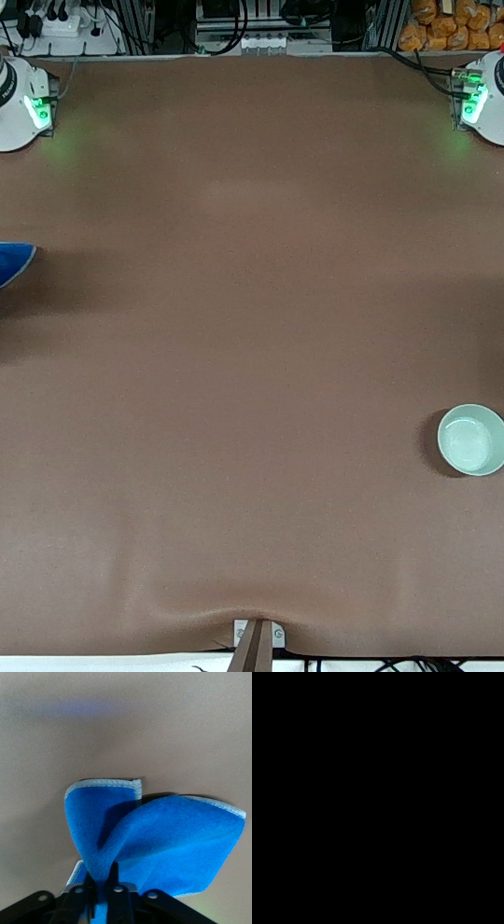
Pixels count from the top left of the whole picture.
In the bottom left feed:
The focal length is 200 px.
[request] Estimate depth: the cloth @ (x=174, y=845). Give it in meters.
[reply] ~0.169 meters
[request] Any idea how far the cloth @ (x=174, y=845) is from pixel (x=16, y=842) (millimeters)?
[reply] ~143 millimeters
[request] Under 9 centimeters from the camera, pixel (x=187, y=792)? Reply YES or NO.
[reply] NO
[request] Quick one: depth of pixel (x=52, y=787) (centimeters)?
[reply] ~15.4 centimeters
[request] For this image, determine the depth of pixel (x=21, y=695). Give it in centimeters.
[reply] ~11.8 centimeters
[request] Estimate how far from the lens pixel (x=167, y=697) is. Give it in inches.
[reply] ~4.9 inches
